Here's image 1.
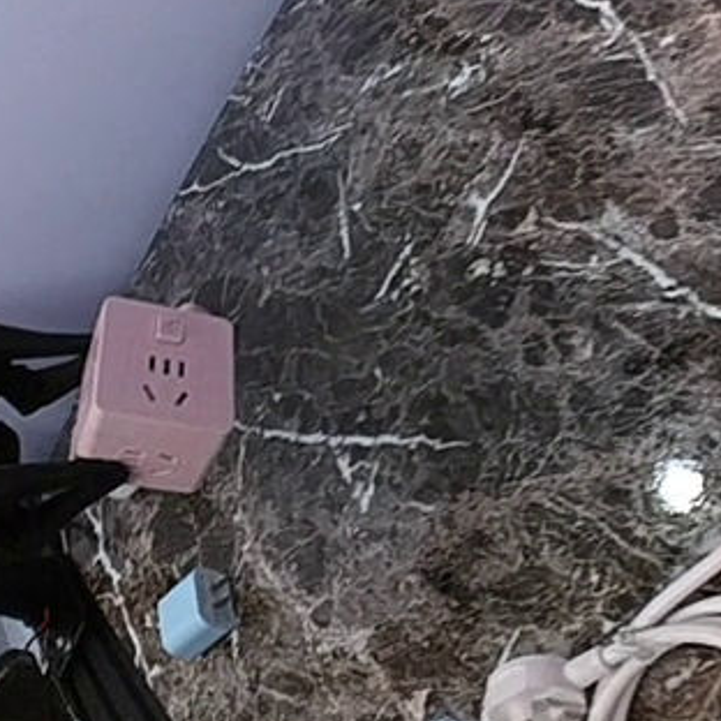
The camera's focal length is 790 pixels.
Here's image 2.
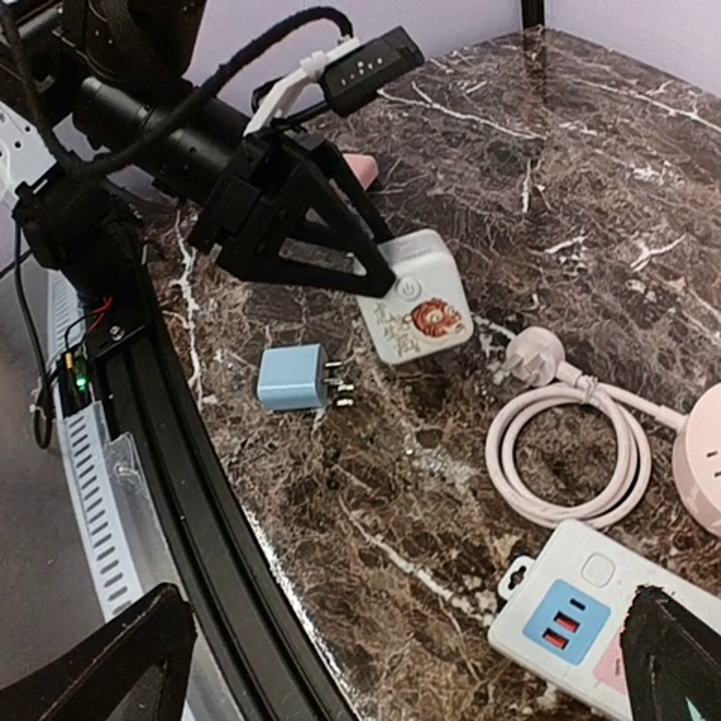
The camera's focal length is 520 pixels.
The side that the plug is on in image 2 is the right.
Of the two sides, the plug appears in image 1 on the right.
